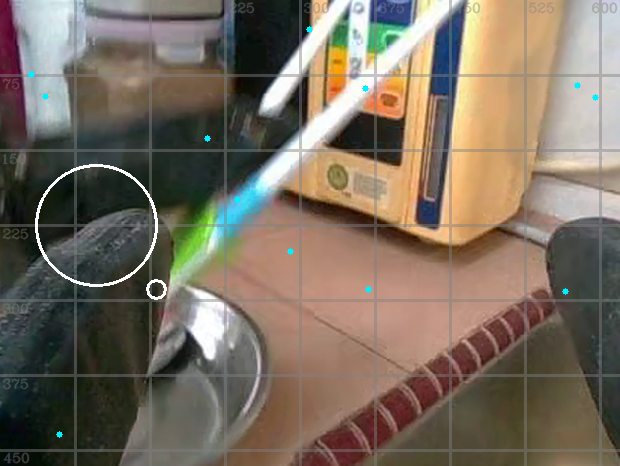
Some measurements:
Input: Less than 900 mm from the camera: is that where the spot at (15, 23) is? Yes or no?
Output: Yes.
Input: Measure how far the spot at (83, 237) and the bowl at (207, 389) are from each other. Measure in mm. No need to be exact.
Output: 209 mm.
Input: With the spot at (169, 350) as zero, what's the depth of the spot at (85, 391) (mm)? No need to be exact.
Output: -229 mm.
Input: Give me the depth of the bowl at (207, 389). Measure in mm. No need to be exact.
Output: 280 mm.
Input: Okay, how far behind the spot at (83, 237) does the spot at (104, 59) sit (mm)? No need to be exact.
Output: 355 mm.
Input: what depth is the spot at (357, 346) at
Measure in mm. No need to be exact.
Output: 323 mm.
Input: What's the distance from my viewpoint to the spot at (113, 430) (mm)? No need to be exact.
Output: 75 mm.
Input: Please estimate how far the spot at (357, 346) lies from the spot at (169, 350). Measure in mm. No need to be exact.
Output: 98 mm.
